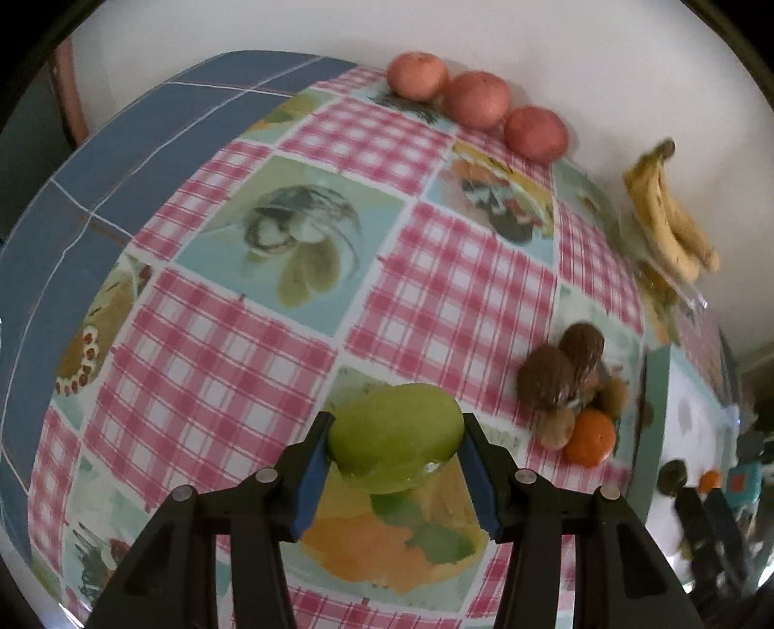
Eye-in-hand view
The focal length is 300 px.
> To narrow the gap between the dark wrinkled avocado at pixel 544,381 and the green fruit at pixel 391,438 by nudging only the green fruit at pixel 391,438, which side of the green fruit at pixel 391,438 do you touch, left or right, in the camera's view?
left
> In an unmirrored copy of the camera image, which side of the dark wrinkled avocado at pixel 544,381 would the green fruit at pixel 391,438 appear on: left or right?
left
